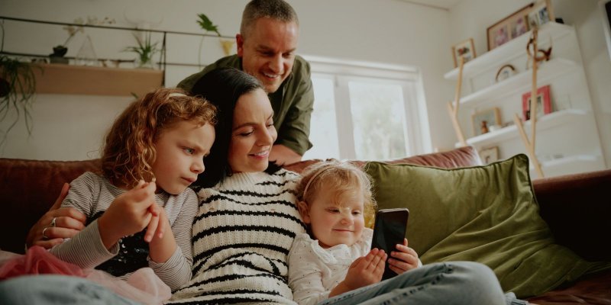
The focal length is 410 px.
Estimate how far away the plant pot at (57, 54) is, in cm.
264.6
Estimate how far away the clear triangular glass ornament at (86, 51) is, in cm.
287.5
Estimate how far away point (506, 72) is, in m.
3.85
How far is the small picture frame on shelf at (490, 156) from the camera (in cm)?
400.4
